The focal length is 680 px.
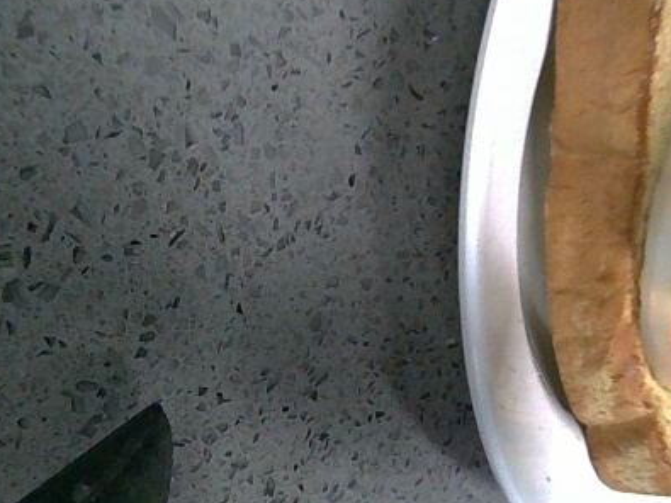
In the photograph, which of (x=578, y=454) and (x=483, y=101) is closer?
(x=483, y=101)

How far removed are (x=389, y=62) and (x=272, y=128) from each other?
0.029 m

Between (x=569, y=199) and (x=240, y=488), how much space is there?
0.276 feet

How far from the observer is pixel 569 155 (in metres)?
0.130

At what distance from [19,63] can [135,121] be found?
16mm

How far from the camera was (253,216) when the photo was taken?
0.115 metres

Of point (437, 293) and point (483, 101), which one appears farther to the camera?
point (437, 293)

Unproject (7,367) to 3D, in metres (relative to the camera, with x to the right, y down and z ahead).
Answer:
(-0.044, 0.016, 0.094)

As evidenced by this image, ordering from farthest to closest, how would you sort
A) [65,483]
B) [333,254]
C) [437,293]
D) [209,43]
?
1. [437,293]
2. [333,254]
3. [209,43]
4. [65,483]

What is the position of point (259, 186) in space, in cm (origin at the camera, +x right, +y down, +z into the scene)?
(-1.2, -1.1, 11.5)

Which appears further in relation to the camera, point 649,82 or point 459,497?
point 459,497

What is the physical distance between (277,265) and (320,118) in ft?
0.088

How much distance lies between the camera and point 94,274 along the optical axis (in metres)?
0.100

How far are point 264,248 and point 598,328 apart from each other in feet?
0.239

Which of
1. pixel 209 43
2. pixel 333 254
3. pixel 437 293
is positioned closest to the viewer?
pixel 209 43

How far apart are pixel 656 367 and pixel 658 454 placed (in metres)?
0.023

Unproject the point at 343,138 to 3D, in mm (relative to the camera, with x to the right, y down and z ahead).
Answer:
(2, -20, 125)

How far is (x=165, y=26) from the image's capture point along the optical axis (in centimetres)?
10.1

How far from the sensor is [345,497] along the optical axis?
0.139 meters

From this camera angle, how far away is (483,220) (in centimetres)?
11.2

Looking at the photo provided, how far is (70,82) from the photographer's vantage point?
0.307ft

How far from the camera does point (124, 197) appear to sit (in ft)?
0.330

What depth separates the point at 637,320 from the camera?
13.6 centimetres
